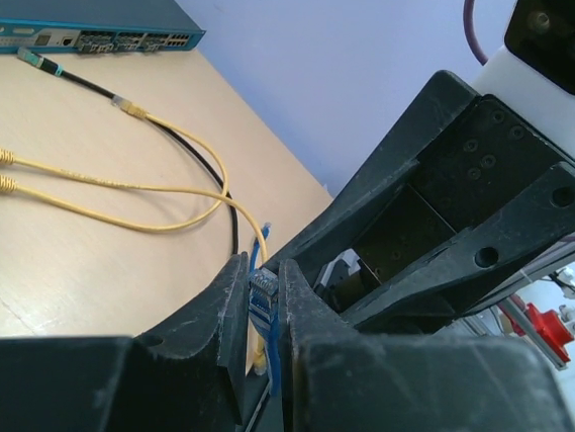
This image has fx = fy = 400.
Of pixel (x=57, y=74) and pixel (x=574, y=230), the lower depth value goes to pixel (x=574, y=230).
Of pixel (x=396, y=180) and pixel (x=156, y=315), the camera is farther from pixel (x=156, y=315).
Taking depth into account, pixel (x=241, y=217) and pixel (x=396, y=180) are 38.6 cm apart.
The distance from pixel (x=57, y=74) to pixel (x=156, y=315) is 30.5 cm.
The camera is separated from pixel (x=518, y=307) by 134.2 cm.
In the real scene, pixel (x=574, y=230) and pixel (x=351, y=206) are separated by 8.1 cm, point to point.
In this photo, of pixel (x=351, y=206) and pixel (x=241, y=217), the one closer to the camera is pixel (x=351, y=206).
